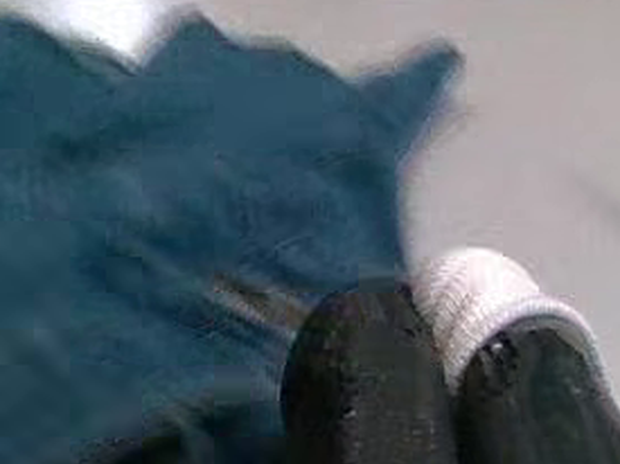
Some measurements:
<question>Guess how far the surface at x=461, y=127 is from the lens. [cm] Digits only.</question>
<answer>40.5</answer>
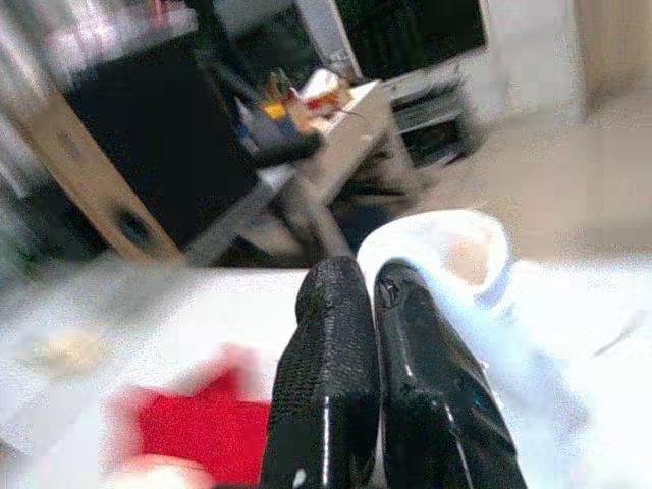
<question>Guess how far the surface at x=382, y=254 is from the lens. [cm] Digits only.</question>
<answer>9.3</answer>
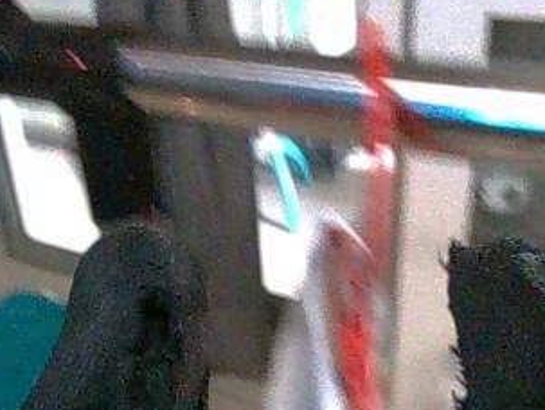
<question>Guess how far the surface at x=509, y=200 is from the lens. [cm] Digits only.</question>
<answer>74.1</answer>
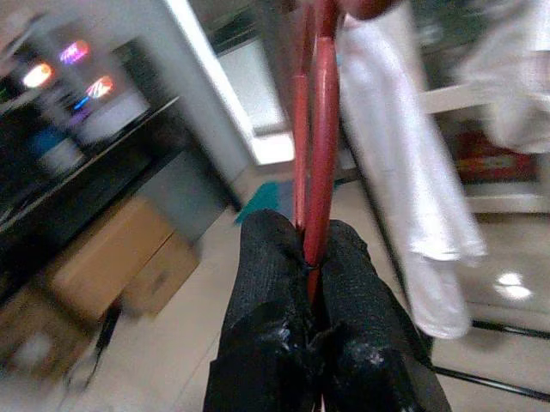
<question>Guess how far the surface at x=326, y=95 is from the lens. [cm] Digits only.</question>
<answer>6.3</answer>
